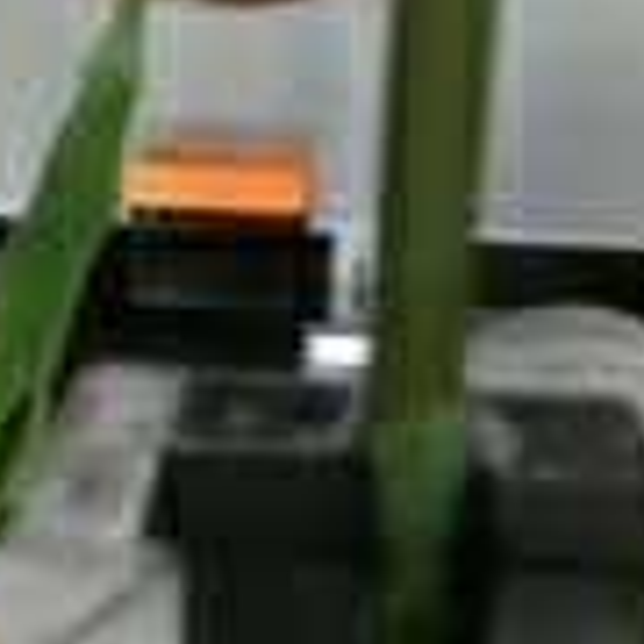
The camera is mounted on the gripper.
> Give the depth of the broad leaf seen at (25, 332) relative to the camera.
approx. 15 cm
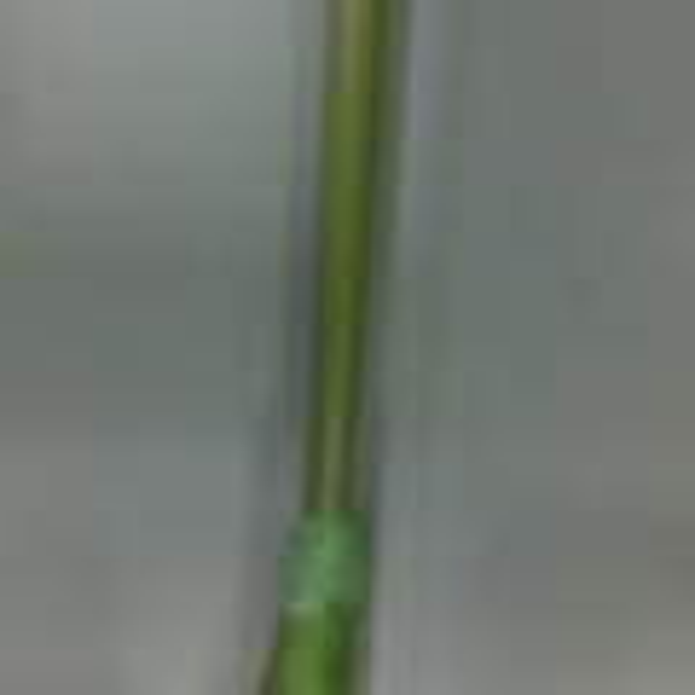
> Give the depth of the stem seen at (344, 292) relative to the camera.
approx. 8 cm
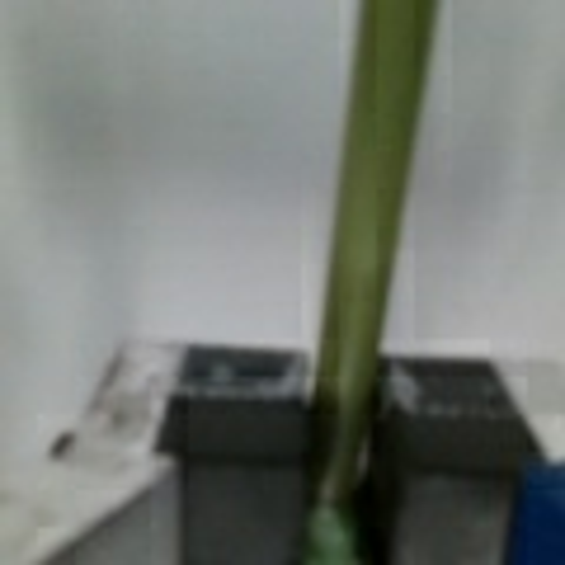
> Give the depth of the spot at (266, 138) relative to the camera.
approx. 16 cm
